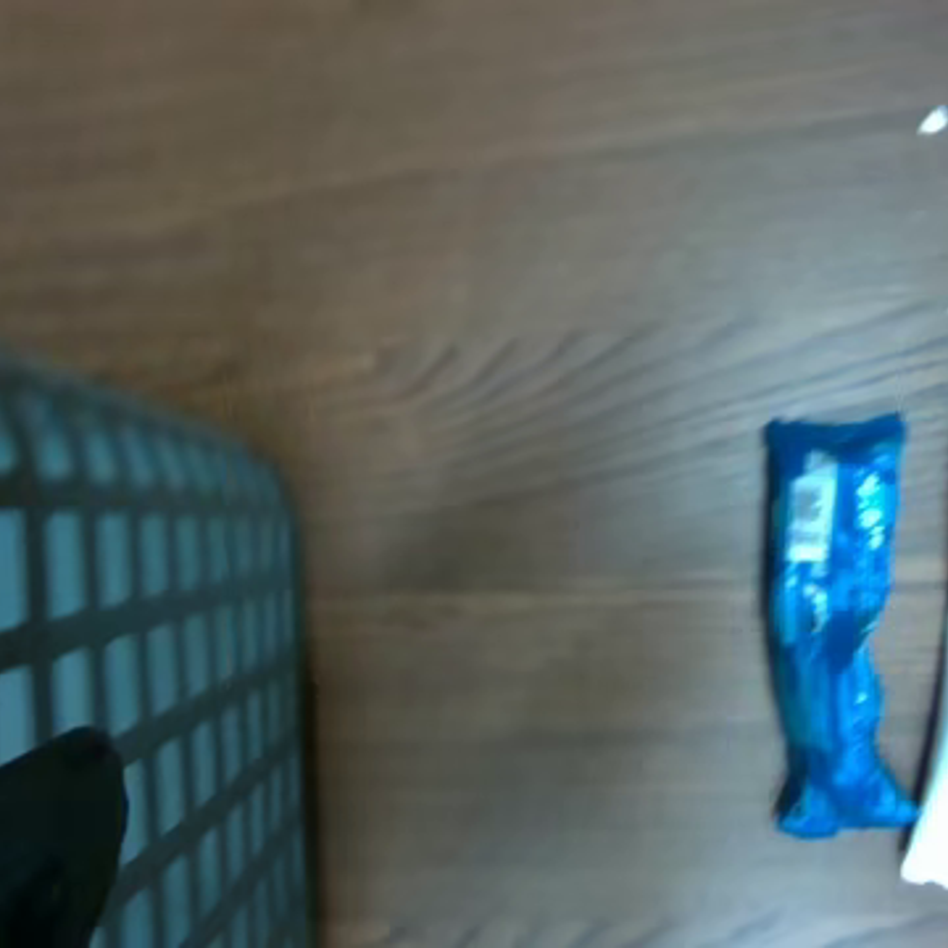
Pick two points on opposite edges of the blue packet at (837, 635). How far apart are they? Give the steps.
True size ≈ 17.9 cm
Edge pixels: (832, 424), (843, 827)
Apparent size = √((843 - 832)² + (827 - 424)²) = 403 px
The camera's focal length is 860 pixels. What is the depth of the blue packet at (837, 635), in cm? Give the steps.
Depth = focal length · true size / apparent size = 860 · 17.9 / 403 = 38.2 cm
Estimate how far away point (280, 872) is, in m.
0.372
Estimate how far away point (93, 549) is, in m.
0.226
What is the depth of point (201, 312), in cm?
44.3
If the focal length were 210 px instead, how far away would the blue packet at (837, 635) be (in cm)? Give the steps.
Depth = focal length · true size / apparent size = 210 · 17.9 / 403 = 9.3 cm
